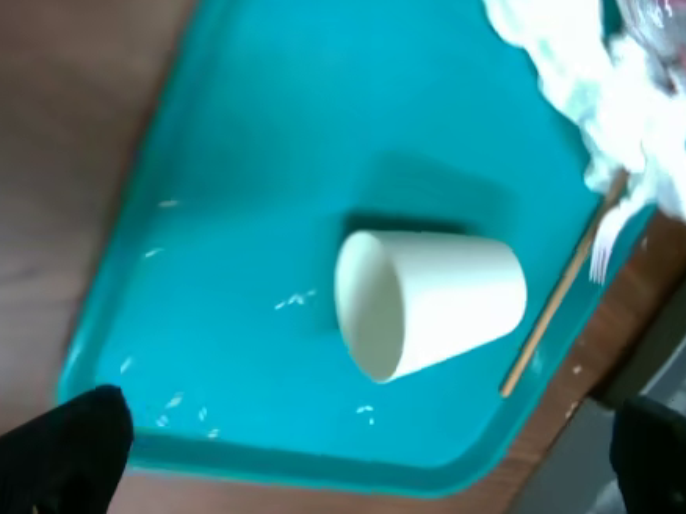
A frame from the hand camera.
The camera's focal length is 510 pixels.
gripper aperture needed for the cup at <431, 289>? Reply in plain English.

I'd put it at 2.6 inches.

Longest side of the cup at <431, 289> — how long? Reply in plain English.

It comes to about 4.0 inches.

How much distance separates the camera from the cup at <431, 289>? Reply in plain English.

Around 9.2 inches.

